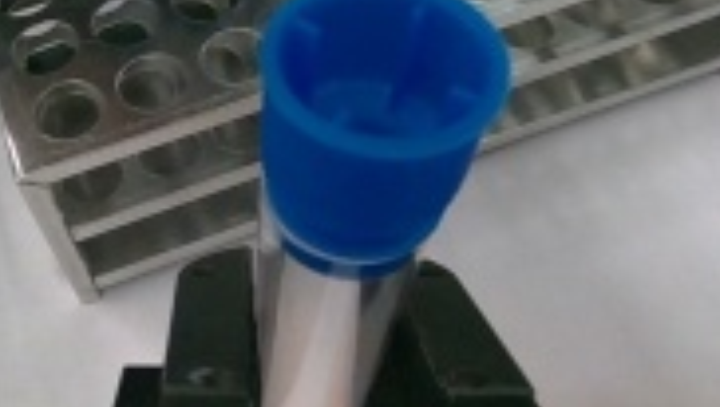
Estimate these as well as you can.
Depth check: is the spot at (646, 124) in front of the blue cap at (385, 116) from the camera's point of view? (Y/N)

N

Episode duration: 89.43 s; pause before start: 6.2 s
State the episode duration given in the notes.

89.43 s

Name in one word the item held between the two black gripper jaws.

Tube

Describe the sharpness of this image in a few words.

Soft and somewhat blurry

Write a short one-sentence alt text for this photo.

A black gripper holds a clear tube with a blue cap in front of a metal rack on a white surface.

